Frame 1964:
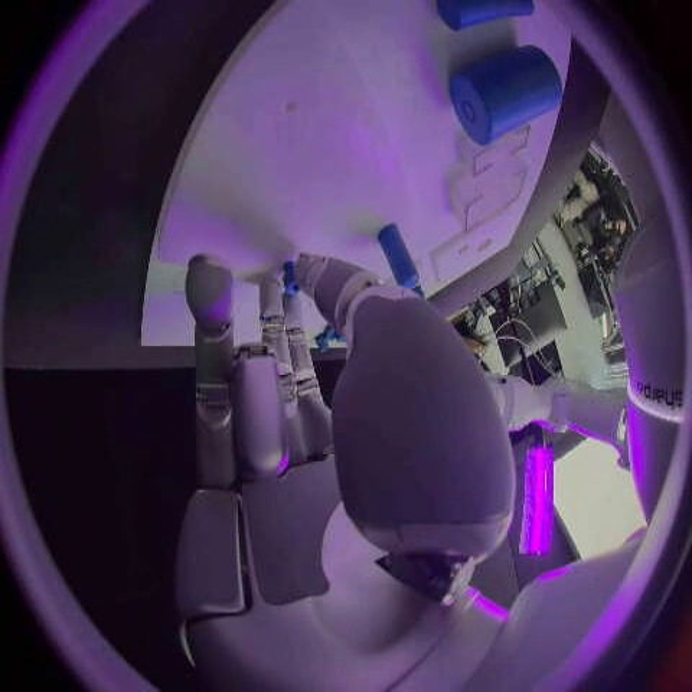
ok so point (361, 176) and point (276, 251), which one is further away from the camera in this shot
point (276, 251)

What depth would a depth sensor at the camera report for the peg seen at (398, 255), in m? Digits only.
0.121

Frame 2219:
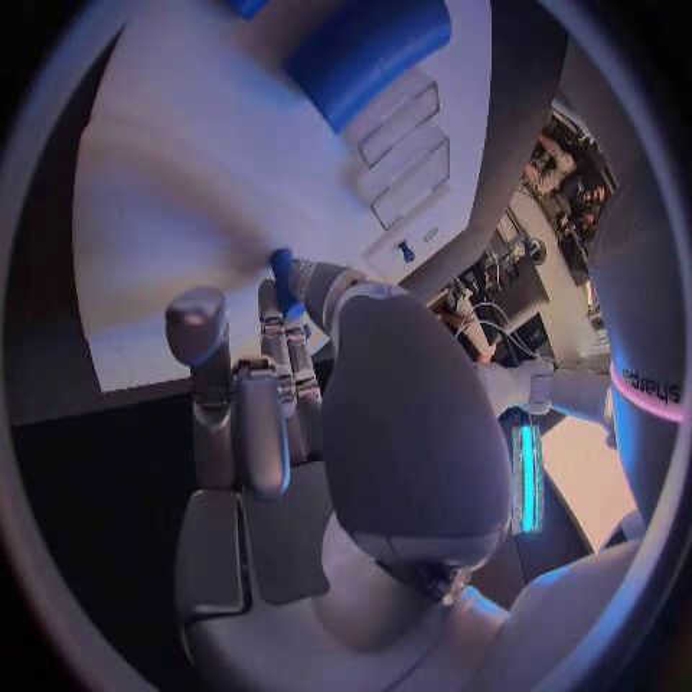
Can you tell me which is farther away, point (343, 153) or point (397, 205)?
point (397, 205)

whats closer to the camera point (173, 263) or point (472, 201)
point (173, 263)

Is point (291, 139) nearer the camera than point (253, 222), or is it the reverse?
point (291, 139)

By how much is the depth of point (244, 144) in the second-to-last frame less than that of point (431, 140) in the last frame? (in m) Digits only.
0.028

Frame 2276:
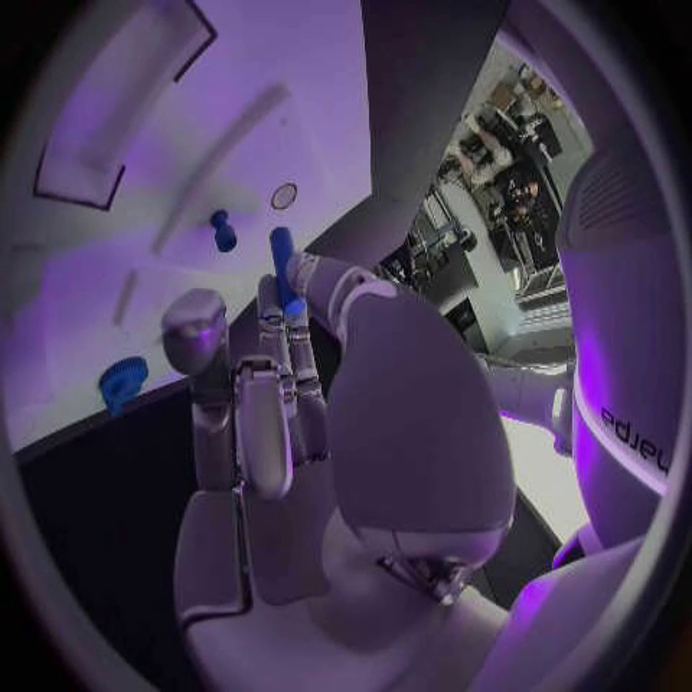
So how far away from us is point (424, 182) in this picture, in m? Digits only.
0.270

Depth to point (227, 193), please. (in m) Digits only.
0.092

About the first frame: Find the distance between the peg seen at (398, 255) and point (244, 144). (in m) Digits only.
0.102

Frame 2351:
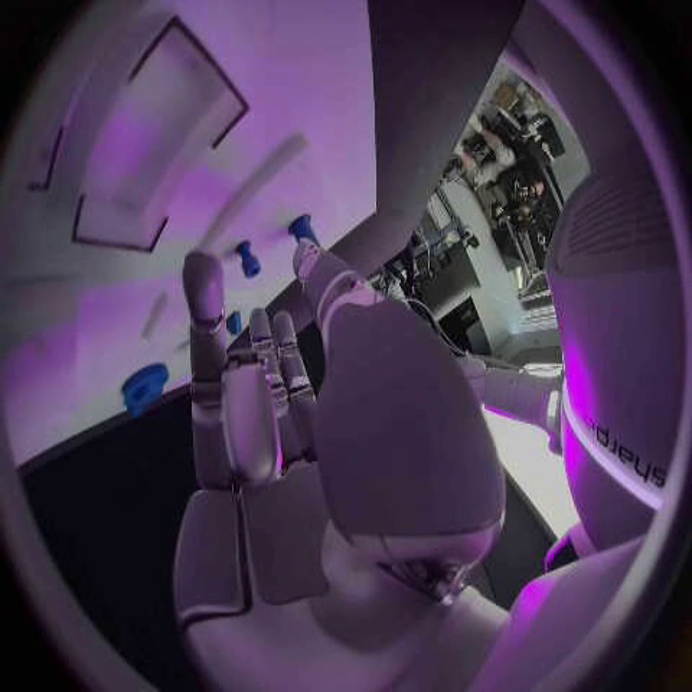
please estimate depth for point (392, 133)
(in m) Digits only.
0.120

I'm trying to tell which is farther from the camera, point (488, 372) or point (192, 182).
point (488, 372)

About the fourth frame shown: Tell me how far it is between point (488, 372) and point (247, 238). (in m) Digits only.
0.522

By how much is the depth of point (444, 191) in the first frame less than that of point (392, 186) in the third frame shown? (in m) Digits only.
0.106

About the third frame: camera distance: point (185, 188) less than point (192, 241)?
yes

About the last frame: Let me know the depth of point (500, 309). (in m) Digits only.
2.426

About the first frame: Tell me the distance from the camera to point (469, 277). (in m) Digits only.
0.354

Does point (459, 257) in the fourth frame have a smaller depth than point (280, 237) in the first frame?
no

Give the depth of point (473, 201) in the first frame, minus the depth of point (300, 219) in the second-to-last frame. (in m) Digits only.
-0.054

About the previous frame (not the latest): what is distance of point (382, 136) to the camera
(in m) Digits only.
0.135

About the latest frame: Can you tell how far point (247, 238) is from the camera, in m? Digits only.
0.123

